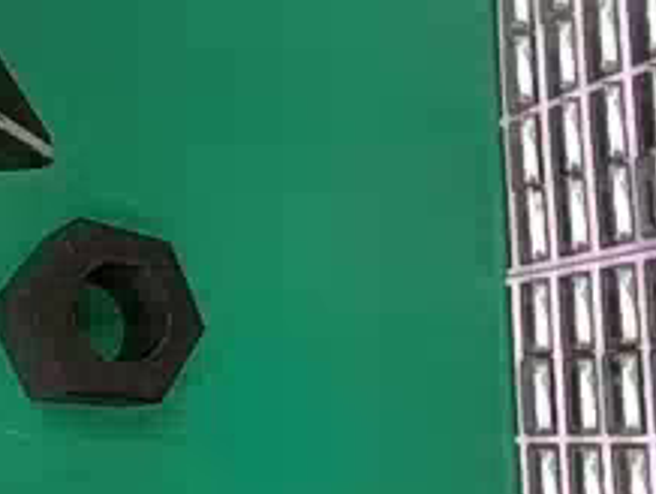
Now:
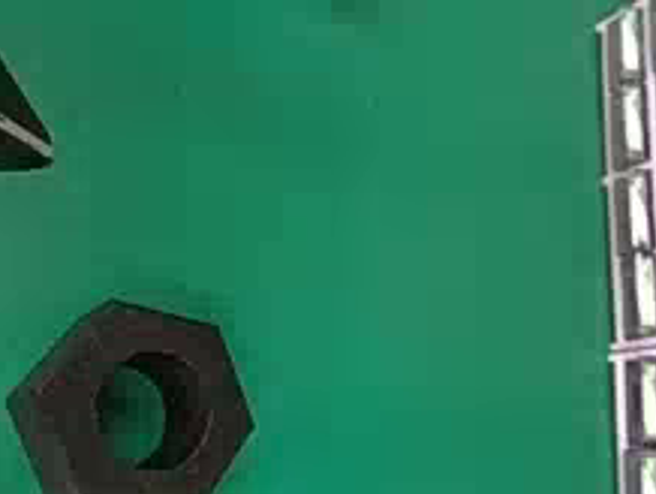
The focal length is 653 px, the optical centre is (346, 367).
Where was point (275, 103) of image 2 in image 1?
[205, 47]
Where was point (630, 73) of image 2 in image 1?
[521, 24]
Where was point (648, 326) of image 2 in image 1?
[538, 252]
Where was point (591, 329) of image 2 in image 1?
[491, 257]
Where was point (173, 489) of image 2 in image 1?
[141, 378]
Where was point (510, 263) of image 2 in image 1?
[418, 196]
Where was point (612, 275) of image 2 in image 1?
[508, 209]
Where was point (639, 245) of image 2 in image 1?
[530, 181]
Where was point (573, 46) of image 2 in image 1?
out of view
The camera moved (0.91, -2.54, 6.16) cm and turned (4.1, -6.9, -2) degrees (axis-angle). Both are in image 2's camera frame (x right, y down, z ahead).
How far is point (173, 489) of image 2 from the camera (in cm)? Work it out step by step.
Same point in image 1: (141, 378)
Lens distortion: small
With the camera's turn undone = (141, 378) rotated by (-4.1, 6.9, 2) degrees = (223, 418)
Disparity in y = 418 - 489 = -71 px
Pixels from centre = 418 - 367 = 51 px
Depth = (focal length * move down - pixels from centre * move ahead) / disparity = (653 * (-2.54) - 51 * 6.16) / (-71) = (-1658.62 - 314.16) / (-71) = -1972.78 / (-71) = 27.8 cm
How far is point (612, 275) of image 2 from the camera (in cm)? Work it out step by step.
Same point in image 1: (508, 209)
Lens distortion: small
With the camera's turn undone = (508, 209) rotated by (-4.1, 6.9, 2) degrees = (596, 260)
Disparity in x = 596 - 612 = -16 px
Pixels from centre = 596 - 346 = 250 px
Depth = (focal length * move right - pixels from centre * move ahead) / disparity = (653 * 0.91 - 250 * 6.16) / (-16) = (594.23 - 1540) / (-16) = -945.77 / (-16) = 59.1 cm
